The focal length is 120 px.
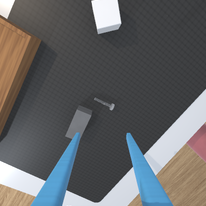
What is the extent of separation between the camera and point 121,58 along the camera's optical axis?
0.232 m

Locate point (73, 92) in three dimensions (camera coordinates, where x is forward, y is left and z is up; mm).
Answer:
(254, 61, 22)

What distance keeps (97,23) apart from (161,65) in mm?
145

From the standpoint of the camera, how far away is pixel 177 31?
0.216 m

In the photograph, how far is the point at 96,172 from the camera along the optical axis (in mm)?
325

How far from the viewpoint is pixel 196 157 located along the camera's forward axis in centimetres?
113.8

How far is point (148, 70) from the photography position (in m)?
0.240

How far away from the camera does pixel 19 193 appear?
1.256m

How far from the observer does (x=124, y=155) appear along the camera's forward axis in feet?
1.015

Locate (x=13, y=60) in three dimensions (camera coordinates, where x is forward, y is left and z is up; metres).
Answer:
(0.229, 0.165, 0.081)

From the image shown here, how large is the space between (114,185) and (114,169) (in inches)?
2.30

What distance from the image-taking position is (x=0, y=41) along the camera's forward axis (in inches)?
8.61

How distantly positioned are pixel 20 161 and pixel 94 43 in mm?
327
